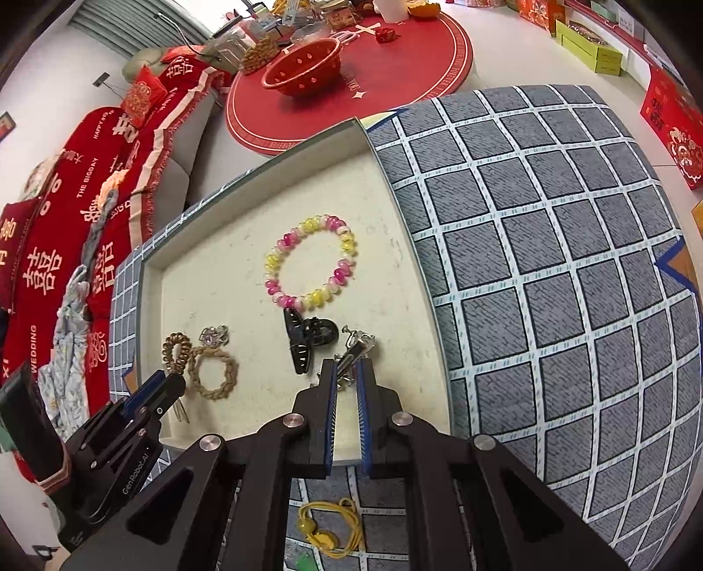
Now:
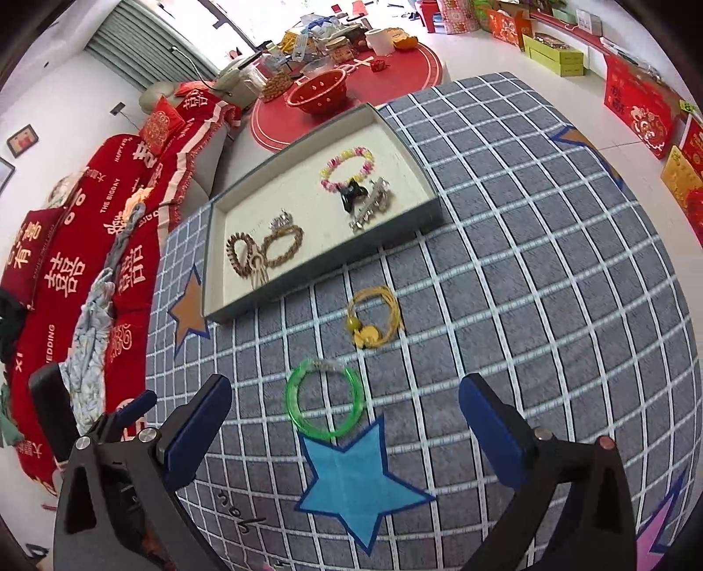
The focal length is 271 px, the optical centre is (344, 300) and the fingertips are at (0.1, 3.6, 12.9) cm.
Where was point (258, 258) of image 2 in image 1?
[193, 375]
